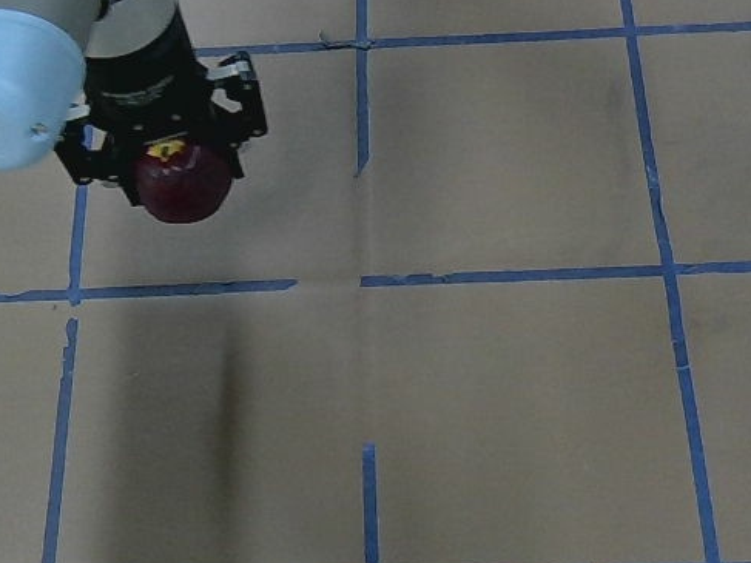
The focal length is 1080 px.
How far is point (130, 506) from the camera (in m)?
0.819
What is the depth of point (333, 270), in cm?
89.0
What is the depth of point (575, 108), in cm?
94.3
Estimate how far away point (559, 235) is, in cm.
89.6
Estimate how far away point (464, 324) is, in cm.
86.2
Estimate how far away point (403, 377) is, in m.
0.841
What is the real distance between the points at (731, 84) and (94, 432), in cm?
61.8
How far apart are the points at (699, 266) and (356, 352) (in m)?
0.286
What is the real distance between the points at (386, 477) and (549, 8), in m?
0.463
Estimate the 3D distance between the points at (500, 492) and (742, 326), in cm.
23.9
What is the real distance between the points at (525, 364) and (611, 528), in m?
0.139
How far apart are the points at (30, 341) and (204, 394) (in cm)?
15.2
